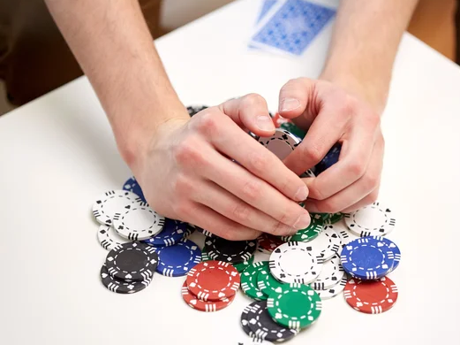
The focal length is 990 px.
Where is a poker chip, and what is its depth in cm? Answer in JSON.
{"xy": [295, 306], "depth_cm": 72.2}
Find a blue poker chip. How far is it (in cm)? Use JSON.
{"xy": [367, 258], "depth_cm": 75.6}
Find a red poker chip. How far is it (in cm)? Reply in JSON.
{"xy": [213, 280], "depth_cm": 74.8}
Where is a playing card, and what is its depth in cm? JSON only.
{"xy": [291, 26], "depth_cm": 100.7}
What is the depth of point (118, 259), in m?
0.76
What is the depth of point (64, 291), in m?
0.75
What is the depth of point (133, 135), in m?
0.83
